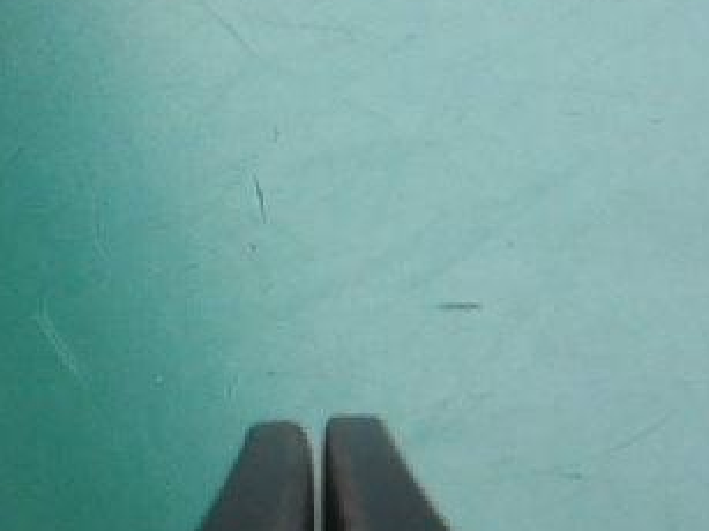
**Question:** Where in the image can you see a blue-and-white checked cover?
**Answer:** No blue-and-white checked cover in view, so I can't say.

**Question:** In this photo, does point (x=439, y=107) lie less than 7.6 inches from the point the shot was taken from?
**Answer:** No

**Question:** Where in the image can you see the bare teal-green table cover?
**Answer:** (x=617, y=51)

